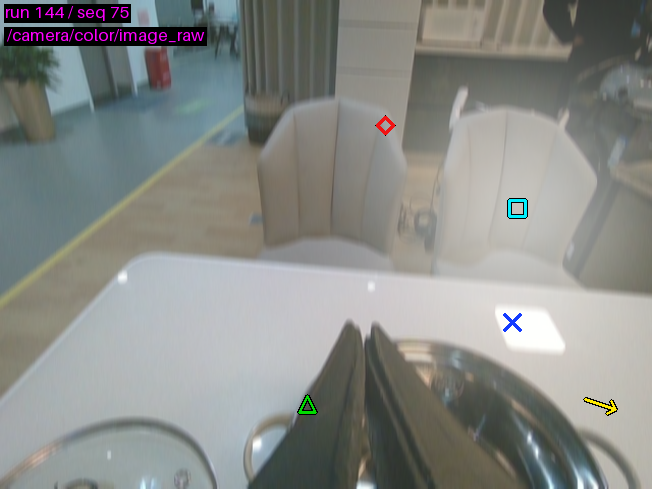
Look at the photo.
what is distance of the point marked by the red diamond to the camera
1.282 metres
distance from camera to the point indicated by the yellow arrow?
0.526 metres
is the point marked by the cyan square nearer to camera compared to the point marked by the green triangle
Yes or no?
no
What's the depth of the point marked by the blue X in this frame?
0.662 metres
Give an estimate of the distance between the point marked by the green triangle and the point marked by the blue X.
0.674 metres
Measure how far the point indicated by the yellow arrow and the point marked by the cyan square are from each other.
0.933 metres
